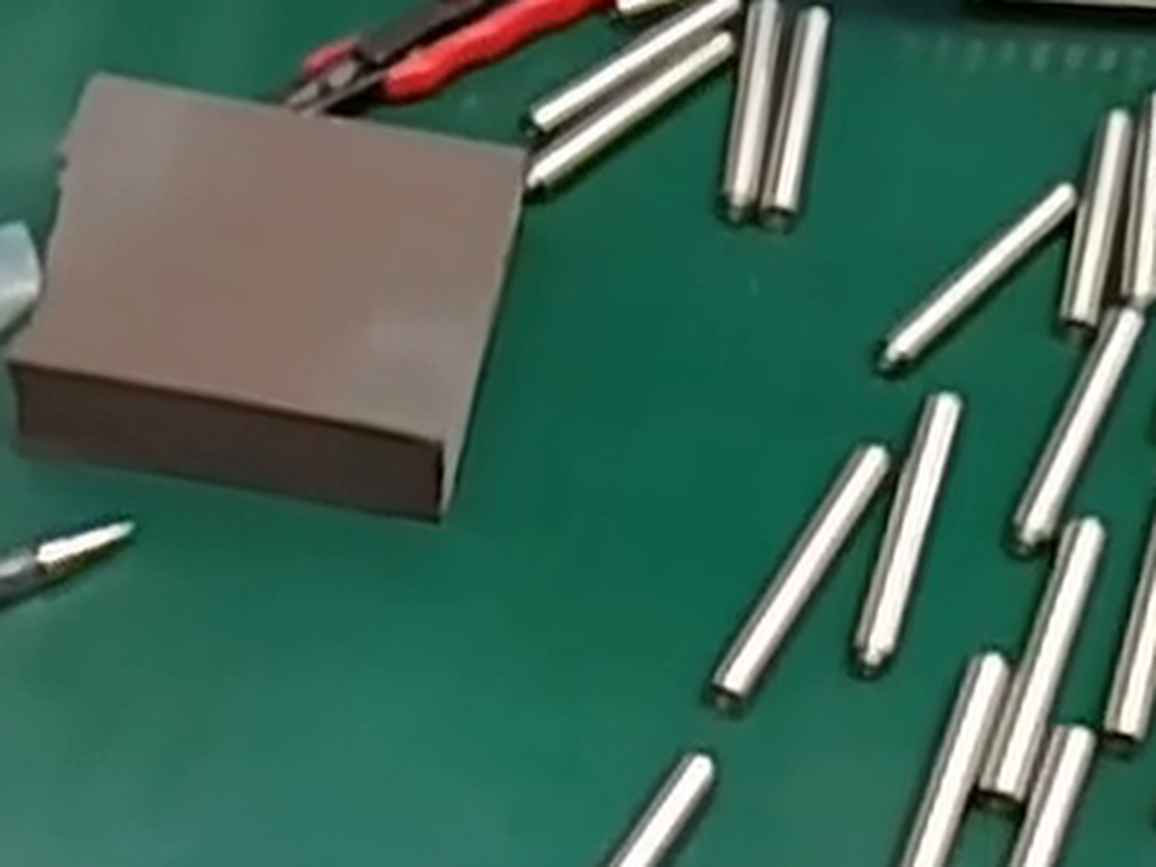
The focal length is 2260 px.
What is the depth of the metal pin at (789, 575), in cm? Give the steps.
Edge pixels: (880, 444), (718, 704)
True size ~ 5.2 cm
Size in pixels = sqrt((880 - 718)**2 + (704 - 444)**2) = 306 px
Depth = focal length * true size / size in pixels = 2260 * 5.2 / 306 = 38.4 cm
